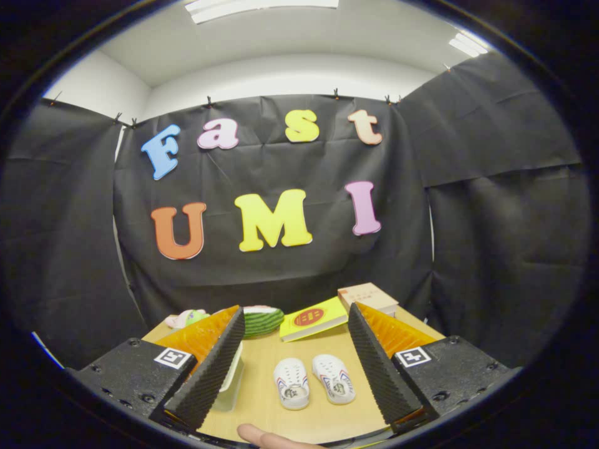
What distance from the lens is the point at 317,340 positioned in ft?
2.161

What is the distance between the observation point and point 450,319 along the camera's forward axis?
771 mm

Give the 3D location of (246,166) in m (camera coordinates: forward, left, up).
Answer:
(0.929, 0.261, 0.327)

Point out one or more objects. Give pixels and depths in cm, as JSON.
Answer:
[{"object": "light wooden table", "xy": [266, 368], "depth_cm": 48.0}]

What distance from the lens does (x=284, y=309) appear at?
0.929 metres

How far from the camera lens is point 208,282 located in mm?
889

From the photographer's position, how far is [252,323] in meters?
0.650

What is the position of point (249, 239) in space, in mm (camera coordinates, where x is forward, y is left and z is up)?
(928, 237, -79)

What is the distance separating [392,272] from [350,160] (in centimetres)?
72.7

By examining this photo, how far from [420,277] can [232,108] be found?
1577mm

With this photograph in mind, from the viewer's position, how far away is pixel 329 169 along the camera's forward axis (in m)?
0.974

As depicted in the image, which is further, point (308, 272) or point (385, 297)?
point (308, 272)

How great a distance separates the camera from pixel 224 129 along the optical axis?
3.016 feet

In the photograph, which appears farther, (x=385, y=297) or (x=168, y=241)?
(x=168, y=241)

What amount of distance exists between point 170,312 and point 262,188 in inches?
37.61

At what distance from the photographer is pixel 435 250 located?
0.965m

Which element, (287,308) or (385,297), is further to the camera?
(287,308)

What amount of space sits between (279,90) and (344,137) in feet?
1.851
